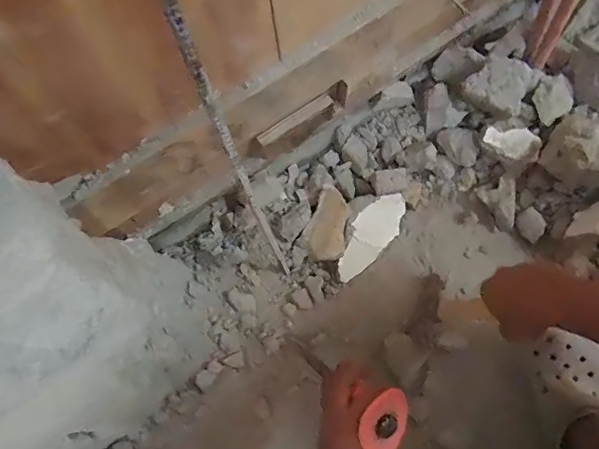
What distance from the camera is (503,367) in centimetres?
63.6

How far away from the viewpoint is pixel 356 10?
0.56m

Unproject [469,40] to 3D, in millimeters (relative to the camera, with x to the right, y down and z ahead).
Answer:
(328, -355, 845)

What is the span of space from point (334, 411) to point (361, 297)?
23.7 centimetres

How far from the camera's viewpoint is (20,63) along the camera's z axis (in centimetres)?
37.2

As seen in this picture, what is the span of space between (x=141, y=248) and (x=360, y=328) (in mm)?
350

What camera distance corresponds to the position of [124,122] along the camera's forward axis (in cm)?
48.0

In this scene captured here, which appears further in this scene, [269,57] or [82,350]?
[269,57]

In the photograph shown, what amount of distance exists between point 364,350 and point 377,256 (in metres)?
0.15

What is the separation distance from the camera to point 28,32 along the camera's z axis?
1.172ft

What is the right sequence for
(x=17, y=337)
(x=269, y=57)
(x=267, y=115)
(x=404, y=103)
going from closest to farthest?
1. (x=17, y=337)
2. (x=269, y=57)
3. (x=267, y=115)
4. (x=404, y=103)

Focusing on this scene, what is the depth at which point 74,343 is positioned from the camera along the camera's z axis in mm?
423

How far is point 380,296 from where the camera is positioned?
722 millimetres

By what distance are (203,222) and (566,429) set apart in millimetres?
623

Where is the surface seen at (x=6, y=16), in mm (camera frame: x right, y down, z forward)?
(-212, -151, 339)

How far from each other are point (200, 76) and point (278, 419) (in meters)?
0.54

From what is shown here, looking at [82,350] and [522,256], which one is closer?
[82,350]

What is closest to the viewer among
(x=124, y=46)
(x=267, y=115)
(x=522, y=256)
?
(x=124, y=46)

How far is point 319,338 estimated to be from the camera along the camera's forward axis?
664 mm

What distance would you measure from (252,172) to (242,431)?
1.248 ft

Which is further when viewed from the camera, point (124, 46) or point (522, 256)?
point (522, 256)

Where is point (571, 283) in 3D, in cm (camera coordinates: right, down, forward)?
(26.7, 5.8, 42.2)

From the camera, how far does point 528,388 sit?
24.11 inches
